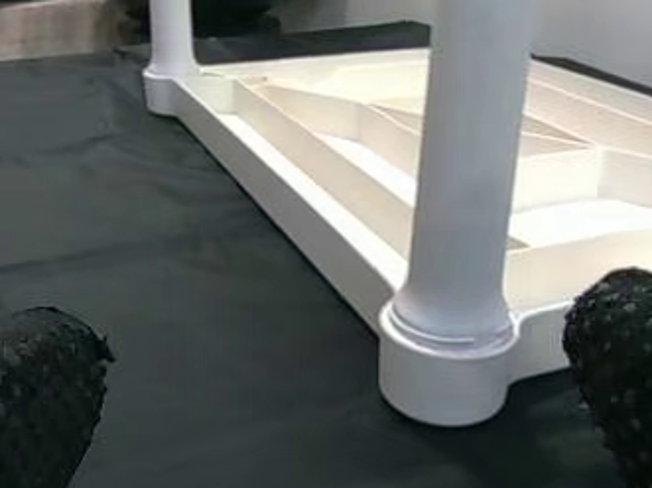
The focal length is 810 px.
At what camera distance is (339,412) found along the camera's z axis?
12.81 inches

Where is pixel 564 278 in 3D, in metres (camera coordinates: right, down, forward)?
(0.102, 0.015, 0.353)

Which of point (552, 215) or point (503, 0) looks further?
point (552, 215)

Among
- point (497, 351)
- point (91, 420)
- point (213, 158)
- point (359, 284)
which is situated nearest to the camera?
point (91, 420)

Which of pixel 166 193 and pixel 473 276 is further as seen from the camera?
pixel 166 193

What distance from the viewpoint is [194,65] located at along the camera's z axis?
738mm

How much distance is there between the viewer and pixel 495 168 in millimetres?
287

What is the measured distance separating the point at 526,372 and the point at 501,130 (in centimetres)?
11.5

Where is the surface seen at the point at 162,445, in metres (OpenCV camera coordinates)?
(-0.062, 0.077, 0.303)

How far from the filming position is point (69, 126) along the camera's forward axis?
27.13 inches

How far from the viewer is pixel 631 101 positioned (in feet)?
2.230

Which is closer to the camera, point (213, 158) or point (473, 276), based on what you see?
point (473, 276)

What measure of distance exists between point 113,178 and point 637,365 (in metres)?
0.520

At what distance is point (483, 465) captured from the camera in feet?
0.970

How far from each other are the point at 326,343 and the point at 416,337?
68 millimetres

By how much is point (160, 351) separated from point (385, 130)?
319mm

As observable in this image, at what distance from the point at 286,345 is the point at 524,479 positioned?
0.127m

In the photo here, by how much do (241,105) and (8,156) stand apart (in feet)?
0.653

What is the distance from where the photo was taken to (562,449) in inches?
11.98

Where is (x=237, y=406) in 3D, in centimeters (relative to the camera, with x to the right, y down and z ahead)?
(-3.6, 6.6, 32.7)

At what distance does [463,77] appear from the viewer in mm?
276

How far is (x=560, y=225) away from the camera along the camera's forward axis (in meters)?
0.507

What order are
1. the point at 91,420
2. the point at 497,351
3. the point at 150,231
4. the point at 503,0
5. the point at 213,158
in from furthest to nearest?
the point at 213,158, the point at 150,231, the point at 497,351, the point at 503,0, the point at 91,420
